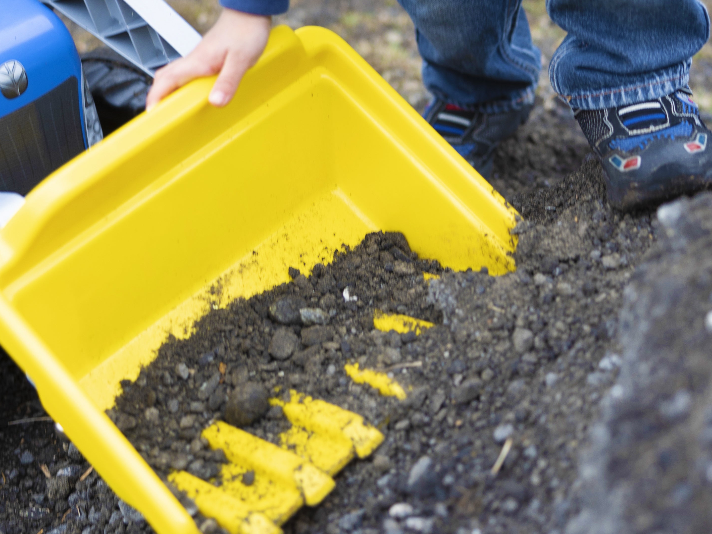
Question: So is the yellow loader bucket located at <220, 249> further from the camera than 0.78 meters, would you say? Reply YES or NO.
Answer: YES

